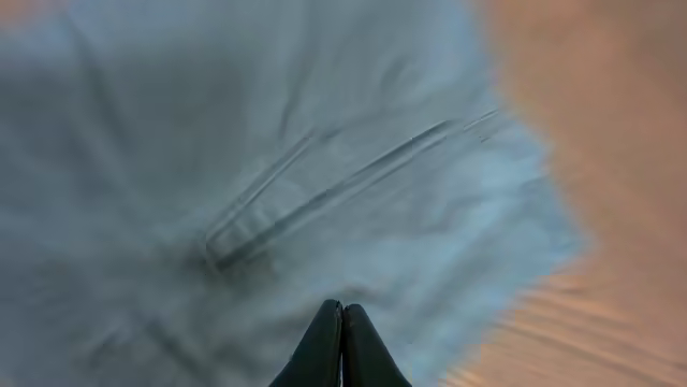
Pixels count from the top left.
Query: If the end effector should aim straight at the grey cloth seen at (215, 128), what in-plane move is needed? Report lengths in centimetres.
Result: left by 8.0 centimetres / up by 1.4 centimetres
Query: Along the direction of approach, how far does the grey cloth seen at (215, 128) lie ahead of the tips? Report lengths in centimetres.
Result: 14.1 centimetres
